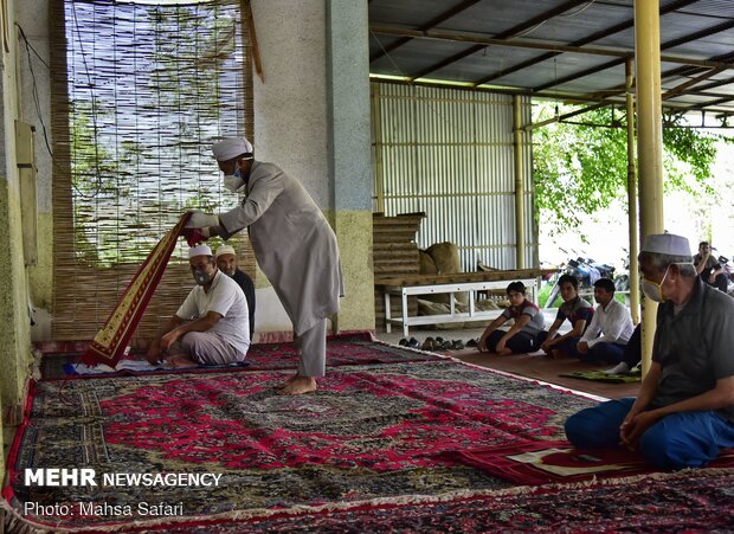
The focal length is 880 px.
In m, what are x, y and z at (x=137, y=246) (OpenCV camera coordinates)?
(-2.16, -0.19, 8.29)

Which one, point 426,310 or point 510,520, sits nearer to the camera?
point 510,520

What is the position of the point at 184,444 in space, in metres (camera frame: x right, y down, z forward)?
(-0.81, 0.79, 3.90)

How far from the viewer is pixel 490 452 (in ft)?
11.8

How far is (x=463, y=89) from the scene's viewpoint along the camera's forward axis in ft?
50.8

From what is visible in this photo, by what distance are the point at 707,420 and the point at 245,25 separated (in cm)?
657

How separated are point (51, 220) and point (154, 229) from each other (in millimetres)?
924

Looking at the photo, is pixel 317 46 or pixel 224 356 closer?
pixel 224 356

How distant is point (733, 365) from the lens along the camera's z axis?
3.17 meters

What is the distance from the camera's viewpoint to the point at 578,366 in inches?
280

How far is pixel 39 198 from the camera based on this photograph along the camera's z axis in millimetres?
8023

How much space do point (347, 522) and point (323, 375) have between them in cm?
293

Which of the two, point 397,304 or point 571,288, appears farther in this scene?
point 397,304

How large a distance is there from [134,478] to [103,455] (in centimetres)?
47

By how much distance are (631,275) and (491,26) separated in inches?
150

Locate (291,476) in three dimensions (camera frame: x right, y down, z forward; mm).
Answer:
(-283, 788, 3299)

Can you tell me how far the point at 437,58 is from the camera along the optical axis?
13.4 m

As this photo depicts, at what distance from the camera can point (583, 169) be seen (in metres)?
19.4

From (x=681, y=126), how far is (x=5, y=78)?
48.4ft

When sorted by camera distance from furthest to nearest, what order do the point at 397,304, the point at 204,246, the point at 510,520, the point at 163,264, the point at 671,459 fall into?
the point at 397,304 > the point at 204,246 > the point at 163,264 > the point at 671,459 > the point at 510,520

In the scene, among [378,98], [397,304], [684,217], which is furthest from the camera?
[684,217]

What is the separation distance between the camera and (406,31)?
11.3 meters

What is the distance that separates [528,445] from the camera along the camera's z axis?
3.70m
